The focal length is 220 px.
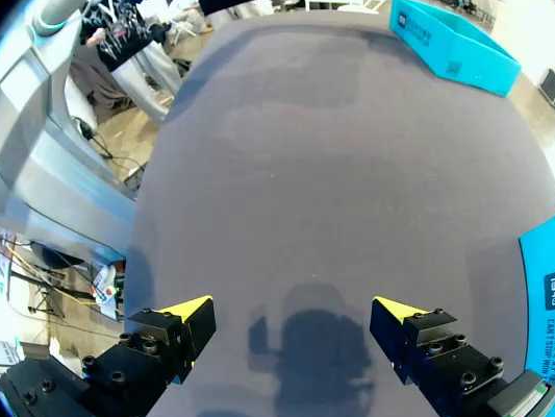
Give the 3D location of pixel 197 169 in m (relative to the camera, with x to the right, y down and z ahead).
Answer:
(-0.128, -0.063, 0.330)

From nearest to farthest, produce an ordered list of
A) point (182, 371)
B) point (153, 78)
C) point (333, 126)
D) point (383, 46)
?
point (182, 371)
point (333, 126)
point (383, 46)
point (153, 78)

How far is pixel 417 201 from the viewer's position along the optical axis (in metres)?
0.249

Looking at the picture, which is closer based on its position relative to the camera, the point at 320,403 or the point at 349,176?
the point at 320,403

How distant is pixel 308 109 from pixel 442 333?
36.0cm

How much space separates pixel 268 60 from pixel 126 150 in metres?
1.834

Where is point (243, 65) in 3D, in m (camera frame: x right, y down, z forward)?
(-0.090, -0.353, 0.453)

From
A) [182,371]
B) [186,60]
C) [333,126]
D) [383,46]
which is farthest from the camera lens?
[186,60]

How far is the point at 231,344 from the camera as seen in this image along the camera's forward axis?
0.712ft

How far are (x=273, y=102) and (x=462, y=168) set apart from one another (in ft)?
1.139

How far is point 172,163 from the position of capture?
1.144ft

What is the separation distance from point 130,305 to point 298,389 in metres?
0.264

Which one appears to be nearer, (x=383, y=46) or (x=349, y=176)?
(x=349, y=176)

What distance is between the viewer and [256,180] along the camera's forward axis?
0.986 ft

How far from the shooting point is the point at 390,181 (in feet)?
0.875

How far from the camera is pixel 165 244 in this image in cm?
28.6

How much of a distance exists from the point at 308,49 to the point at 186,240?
20.32 inches

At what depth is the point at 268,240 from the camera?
10.35 inches

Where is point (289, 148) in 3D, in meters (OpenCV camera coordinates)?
(0.018, -0.088, 0.315)

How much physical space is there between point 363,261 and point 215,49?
712 millimetres

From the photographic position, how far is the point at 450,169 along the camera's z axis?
258 mm

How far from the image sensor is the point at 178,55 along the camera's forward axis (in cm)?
237.7

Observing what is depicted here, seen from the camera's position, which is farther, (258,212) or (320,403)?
(258,212)
